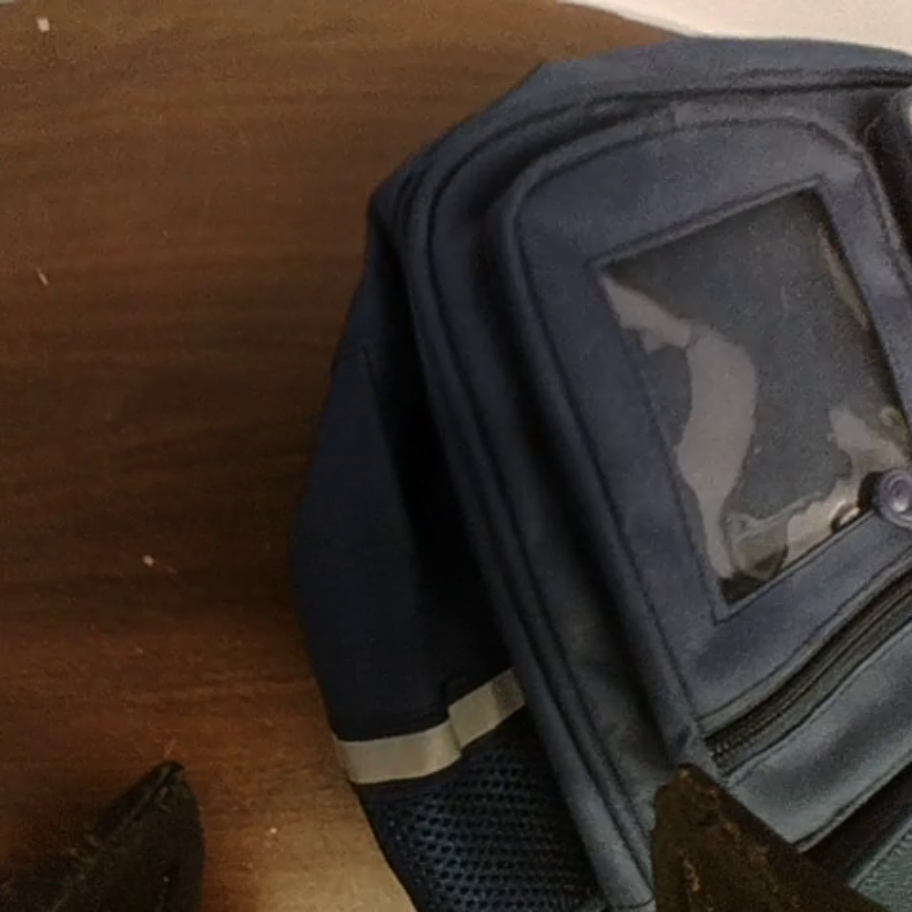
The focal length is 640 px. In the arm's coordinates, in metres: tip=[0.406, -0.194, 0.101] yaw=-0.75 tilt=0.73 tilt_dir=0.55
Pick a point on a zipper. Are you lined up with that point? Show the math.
Zipper: at (905, 502)
Going straight down, the gripper lands at: (386, 767)
Error right in the picture ≈ 0.119 m
Error up in the picture ≈ 0.055 m
Picture right, in the arm's axes = (cos(yaw), sin(yaw)) = (cos(-0.75), sin(-0.75)) = (0.732, -0.682)
Picture up, in the arm's axes = (-sin(yaw), cos(yaw)) = (0.682, 0.732)
Move = error right × picture right + error up × picture up = 0.119 × (0.732, -0.682) + 0.055 × (0.682, 0.732) = (0.125, -0.041) m
Target = tip + move = (0.406, -0.194) + (0.125, -0.041) = (0.531, -0.235) m
Length of the move = √(0.125² + (-0.041)²) = 0.132 m
Lined up (within 0.02 m)? 0.132 ≥ 0.02, so no
